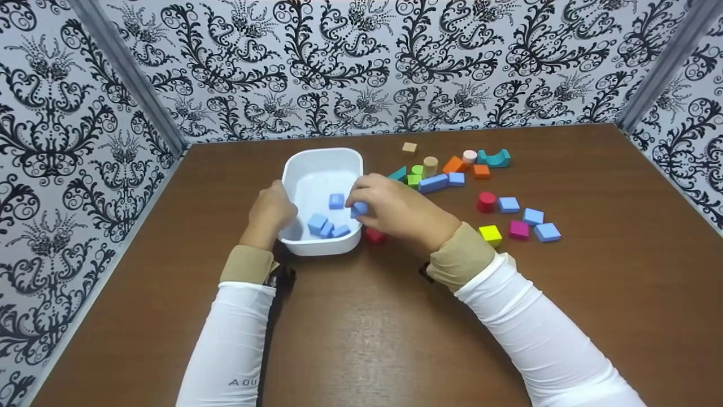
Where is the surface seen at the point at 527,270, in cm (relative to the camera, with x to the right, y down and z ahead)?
(28.6, 11.7, 50.1)

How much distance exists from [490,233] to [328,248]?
0.28 meters

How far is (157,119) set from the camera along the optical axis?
764 millimetres

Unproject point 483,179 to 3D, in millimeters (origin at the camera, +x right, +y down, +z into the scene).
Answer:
(271, -46, 644)

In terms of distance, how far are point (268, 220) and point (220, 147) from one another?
0.46m

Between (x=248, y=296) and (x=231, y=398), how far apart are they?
11.9 centimetres

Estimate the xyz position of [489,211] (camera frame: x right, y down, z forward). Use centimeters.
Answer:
(25.9, 2.1, 58.9)

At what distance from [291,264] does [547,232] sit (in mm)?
462

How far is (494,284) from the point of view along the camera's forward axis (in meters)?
0.36

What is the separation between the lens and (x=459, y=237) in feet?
1.23

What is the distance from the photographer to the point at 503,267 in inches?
14.57

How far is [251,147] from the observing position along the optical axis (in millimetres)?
831

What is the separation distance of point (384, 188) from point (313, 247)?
0.584 feet

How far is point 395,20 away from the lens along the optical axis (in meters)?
0.58

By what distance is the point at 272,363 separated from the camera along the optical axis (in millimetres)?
426

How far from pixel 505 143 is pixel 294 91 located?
0.53 m

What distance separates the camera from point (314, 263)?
1.745 ft

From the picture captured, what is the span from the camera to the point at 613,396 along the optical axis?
0.31 metres
